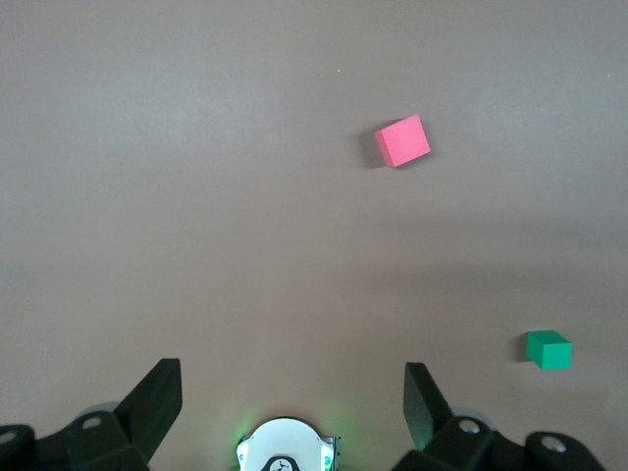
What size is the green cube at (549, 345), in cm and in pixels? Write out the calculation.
Real size ≈ 6.7 cm
Opposite edges: (549, 331), (549, 368)
Size in pixels = 368 − 331 = 37 px
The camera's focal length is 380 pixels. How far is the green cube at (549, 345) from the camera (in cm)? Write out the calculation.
Distance = focal length × real size / size in pixels = 380 × 6.7 / 37 = 68.8 cm
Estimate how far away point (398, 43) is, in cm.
59.4
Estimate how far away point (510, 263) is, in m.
0.670
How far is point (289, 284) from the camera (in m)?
0.676
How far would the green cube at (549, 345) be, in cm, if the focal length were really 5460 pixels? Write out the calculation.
Distance = focal length × real size / size in pixels = 5460 × 6.7 / 37 = 988.7 cm
